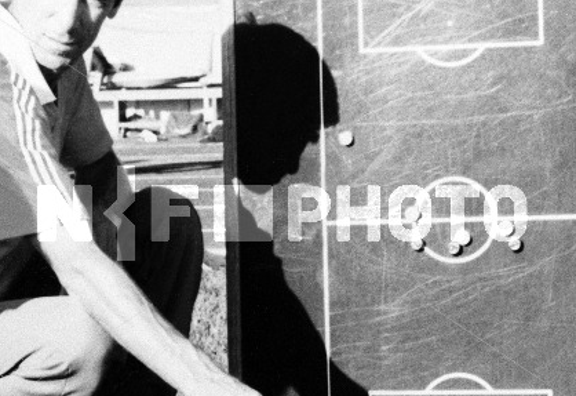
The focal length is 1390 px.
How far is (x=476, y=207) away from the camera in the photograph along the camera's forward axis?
9.59 feet

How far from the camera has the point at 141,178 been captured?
10.0 meters

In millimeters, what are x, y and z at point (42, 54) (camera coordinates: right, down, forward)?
(-486, -283, 2747)

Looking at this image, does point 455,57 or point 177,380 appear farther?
point 455,57

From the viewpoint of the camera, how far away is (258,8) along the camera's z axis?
298 centimetres

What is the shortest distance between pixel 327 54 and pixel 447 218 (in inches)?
17.0

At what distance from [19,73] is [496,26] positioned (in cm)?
98

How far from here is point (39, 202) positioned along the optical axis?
2524 millimetres

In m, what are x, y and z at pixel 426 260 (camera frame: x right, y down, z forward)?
(0.30, 0.13, 2.96)

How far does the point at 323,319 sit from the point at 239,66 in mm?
574

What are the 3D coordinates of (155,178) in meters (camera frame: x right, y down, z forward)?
(-0.95, -0.14, 9.88)

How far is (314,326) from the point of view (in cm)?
300

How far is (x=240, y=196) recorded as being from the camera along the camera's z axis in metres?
3.01

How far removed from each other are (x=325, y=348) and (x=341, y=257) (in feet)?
0.66

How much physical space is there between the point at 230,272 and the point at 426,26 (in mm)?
673

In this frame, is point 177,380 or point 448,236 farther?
point 448,236

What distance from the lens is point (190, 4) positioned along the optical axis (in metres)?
21.7

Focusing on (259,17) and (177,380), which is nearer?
(177,380)

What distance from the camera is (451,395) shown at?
2941mm

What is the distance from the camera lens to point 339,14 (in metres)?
2.95

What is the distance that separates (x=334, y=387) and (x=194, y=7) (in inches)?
750
